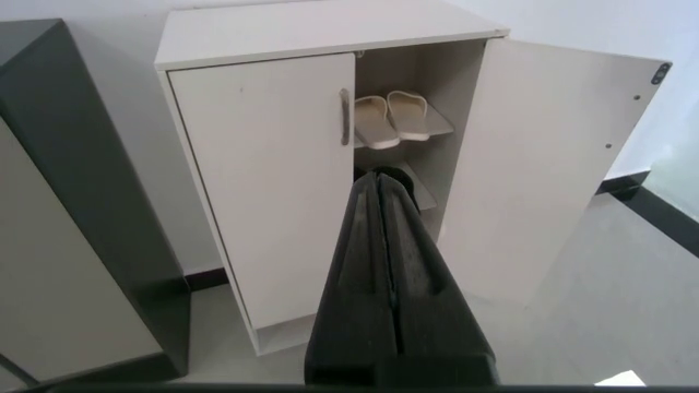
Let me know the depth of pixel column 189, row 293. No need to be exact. 109 cm
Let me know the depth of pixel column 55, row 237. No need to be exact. 55 cm
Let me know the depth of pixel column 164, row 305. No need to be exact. 85 cm
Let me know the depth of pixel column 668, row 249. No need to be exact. 125 cm
